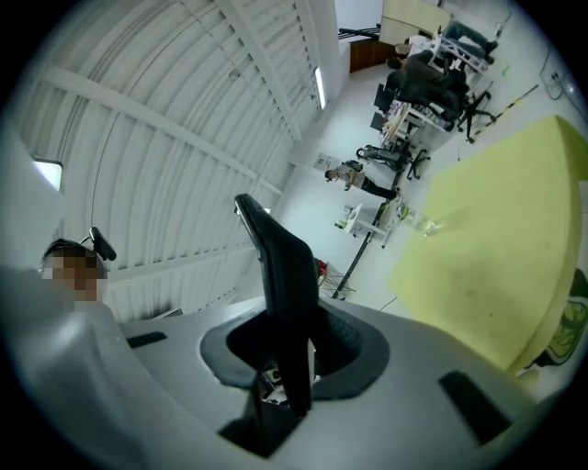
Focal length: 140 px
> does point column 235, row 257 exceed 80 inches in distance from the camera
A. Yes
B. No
A.
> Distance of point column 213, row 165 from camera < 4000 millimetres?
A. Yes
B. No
A.
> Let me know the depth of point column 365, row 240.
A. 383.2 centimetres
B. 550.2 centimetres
A.
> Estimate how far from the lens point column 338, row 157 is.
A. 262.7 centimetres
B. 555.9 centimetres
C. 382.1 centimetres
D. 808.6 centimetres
C.
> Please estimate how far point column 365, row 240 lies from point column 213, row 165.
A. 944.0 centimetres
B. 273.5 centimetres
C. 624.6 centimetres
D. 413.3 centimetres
D.
